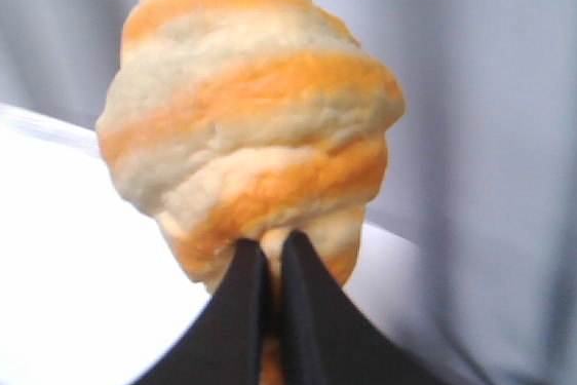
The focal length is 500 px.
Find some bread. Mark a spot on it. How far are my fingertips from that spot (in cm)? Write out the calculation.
Where the fingertips would meet: pixel (278, 273), depth ≈ 11.7 cm
Bread: pixel (252, 98), depth ≈ 10.4 cm
Ahead = object depth - fingertip depth = 10.4 - 11.7 = -1.3 cm
Right of the fingertips ≈ -0.5 cm
Down from the fingertips ≈ -4.0 cm
Distance = sqrt(ahead^2 + right^2 + down^2) = sqrt((-1.3)^2 + (-0.5)^2 + (-4.0)^2) = 4.2 cm
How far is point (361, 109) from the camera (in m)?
0.114
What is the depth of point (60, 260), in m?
0.469
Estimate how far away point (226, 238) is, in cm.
10.7
